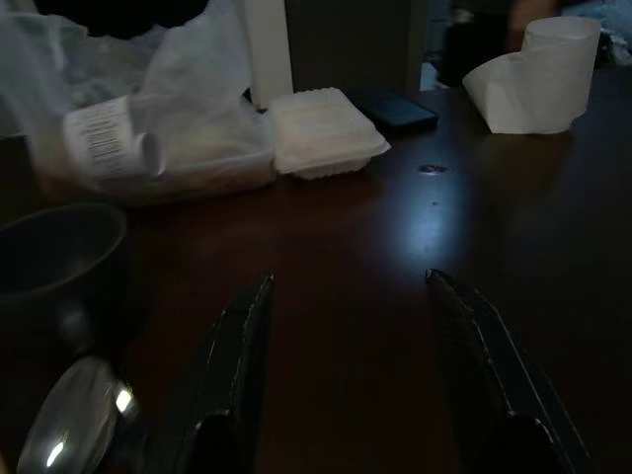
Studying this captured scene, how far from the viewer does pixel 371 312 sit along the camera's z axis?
0.858 feet

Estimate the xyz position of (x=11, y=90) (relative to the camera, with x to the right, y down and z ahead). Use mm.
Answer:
(-263, -123, 341)

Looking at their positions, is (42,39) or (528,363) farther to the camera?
(42,39)

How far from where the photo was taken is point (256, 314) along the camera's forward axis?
0.286 ft

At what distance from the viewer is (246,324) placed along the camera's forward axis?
0.272 ft

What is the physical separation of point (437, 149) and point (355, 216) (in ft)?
0.562

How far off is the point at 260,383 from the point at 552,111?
1.681 ft

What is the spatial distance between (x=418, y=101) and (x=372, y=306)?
1.457 feet

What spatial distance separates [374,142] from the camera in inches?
15.93

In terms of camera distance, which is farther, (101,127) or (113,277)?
(101,127)

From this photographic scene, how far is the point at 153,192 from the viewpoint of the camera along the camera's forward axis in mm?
375

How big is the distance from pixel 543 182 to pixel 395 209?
0.507 ft

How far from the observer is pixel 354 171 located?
1.415 ft

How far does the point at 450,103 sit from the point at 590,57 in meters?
0.185

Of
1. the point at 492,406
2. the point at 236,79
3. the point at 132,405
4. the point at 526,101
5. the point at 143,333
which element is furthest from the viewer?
the point at 526,101

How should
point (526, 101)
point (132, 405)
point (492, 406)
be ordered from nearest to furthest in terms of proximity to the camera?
point (492, 406) → point (132, 405) → point (526, 101)

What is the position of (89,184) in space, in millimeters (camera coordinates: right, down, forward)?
(-203, -45, 353)

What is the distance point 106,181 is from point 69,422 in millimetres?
213

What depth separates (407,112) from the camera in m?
0.540

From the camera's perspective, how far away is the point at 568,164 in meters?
0.416

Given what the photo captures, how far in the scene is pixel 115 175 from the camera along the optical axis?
336 mm

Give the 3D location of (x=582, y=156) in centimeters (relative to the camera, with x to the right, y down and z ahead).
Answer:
(28.2, -8.4, 42.9)

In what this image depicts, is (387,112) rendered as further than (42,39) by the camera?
Yes
